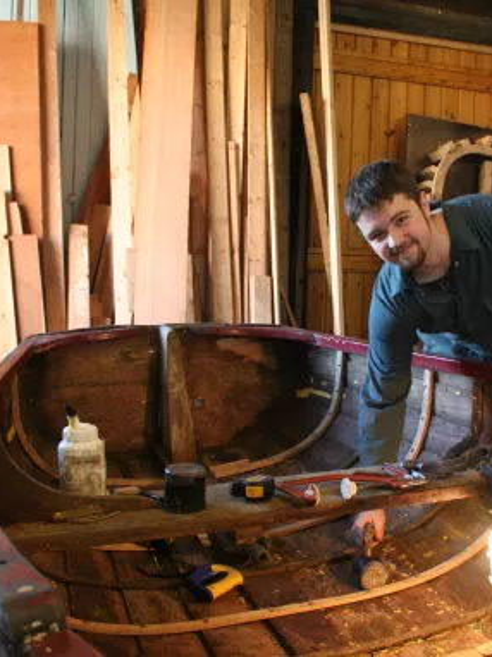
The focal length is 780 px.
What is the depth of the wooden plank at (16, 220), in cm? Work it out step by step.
Edge pixels: (14, 200), (17, 235)
Physical size ≈ 20.1 cm
Size in pixels = √((17 - 14)² + (235 - 200)²) = 35 px
Distance = focal length · physical size / size in pixels = 780 · 20.1 / 35 = 447.9 cm
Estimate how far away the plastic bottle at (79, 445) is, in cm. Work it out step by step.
Edge pixels: (70, 405), (74, 494)
Physical size ≈ 22.6 cm
Size in pixels = √((74 - 70)² + (494 - 405)²) = 89 px
Distance = focal length · physical size / size in pixels = 780 · 22.6 / 89 = 198.1 cm
